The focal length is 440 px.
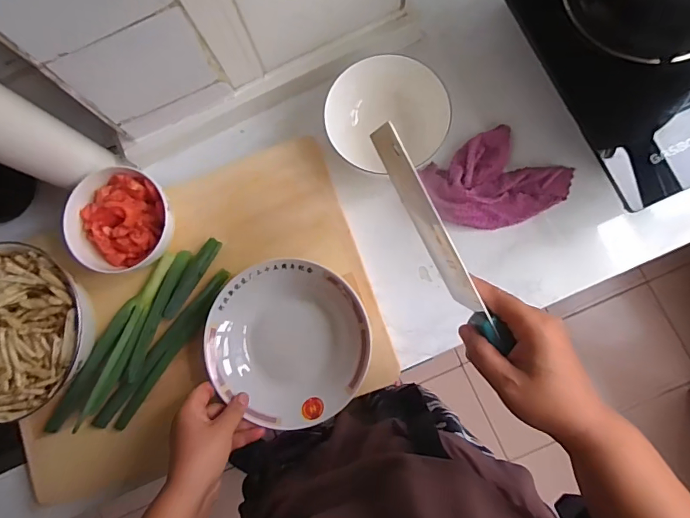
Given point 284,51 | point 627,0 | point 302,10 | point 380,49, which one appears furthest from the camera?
point 380,49

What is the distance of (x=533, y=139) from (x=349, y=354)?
39.1 cm

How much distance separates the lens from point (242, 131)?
630mm

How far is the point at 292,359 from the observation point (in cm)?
53.3

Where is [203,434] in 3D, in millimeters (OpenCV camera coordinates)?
(-147, 181, 450)

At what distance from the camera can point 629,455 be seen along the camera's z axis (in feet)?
1.04

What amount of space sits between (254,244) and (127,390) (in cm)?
24.3

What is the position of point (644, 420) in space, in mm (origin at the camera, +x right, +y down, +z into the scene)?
(1049, 565, 1568)

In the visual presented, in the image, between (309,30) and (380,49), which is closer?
(309,30)

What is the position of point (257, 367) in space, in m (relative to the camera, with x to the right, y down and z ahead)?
(-0.107, 0.132, 0.531)

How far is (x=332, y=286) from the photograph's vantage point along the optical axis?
0.53m

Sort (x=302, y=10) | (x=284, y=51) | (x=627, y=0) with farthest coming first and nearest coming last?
1. (x=284, y=51)
2. (x=302, y=10)
3. (x=627, y=0)

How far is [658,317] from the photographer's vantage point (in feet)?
4.83

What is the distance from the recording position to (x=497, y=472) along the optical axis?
1.566 feet

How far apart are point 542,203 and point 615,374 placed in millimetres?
1307

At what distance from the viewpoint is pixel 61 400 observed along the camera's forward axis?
1.833ft

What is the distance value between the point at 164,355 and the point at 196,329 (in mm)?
53

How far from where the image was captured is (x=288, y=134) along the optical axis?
64.0 centimetres

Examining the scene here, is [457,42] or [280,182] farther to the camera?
[457,42]

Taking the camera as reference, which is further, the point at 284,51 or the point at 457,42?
the point at 457,42

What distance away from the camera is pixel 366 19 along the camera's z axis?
57.7 cm

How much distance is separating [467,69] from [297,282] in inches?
16.07

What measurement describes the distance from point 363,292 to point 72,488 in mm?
465
